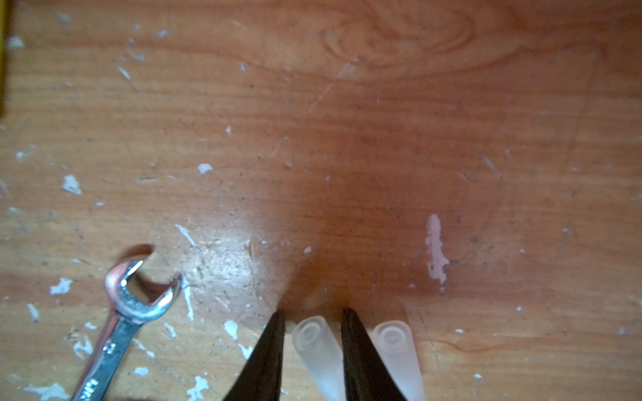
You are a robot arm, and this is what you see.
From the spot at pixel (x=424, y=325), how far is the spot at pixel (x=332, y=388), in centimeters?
roughly 4.9 cm
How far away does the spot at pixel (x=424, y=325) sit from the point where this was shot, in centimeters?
It's about 9.6 cm away.
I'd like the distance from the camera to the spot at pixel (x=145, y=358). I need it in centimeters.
Approximately 10.4 cm.
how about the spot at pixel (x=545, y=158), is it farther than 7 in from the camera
no
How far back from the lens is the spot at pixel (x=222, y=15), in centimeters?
The camera is 6.7 cm from the spot at pixel (x=222, y=15).
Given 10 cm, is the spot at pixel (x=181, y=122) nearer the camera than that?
yes
